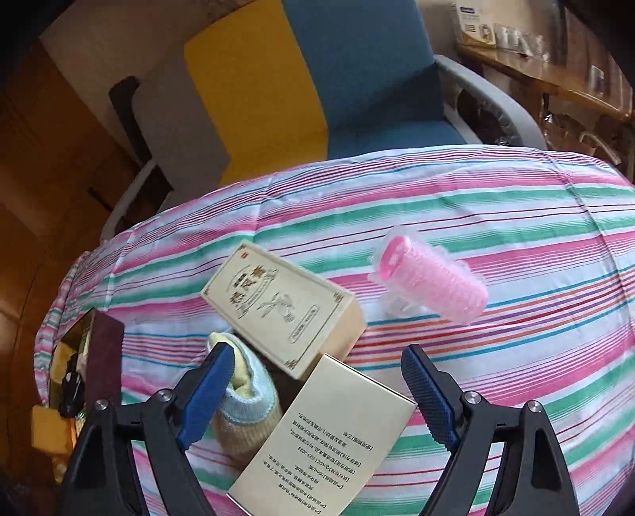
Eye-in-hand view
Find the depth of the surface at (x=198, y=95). 57.5 cm.
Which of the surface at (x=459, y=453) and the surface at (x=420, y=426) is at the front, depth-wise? The surface at (x=459, y=453).
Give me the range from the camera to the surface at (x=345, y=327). 12.4 cm.
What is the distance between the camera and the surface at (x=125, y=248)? 35.4 cm.
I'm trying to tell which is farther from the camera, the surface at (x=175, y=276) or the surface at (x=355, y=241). The surface at (x=175, y=276).
